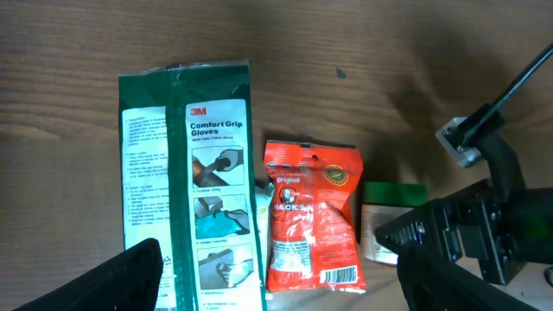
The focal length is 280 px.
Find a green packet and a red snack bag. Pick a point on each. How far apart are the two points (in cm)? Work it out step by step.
Green packet: at (185, 111), depth ≈ 28.1 cm
Red snack bag: at (314, 171), depth ≈ 30.2 cm
Gap across the image ≈ 14.5 cm
Depth gap = 30.2 - 28.1 = 2.1 cm
Total distance = sqrt(gap across the image^2 + depth gap^2) = sqrt(14.5^2 + 2.1^2) = 14.7 cm
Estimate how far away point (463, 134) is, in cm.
23.5
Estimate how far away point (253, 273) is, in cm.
26.5
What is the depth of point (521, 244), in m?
0.20
